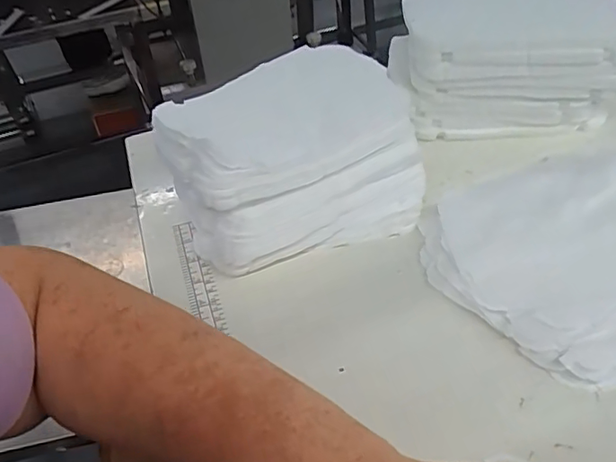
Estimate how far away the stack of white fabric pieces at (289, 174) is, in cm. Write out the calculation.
Edges: (173, 185), (411, 122)
Actual size ~ 21.5 cm
Apparent size = sqrt((411 - 173)**2 + (185 - 122)**2) = 246 px
Focal length ~ 540 px
Distance = focal length * actual size / apparent size = 540 * 21.5 / 246 = 47.2 cm
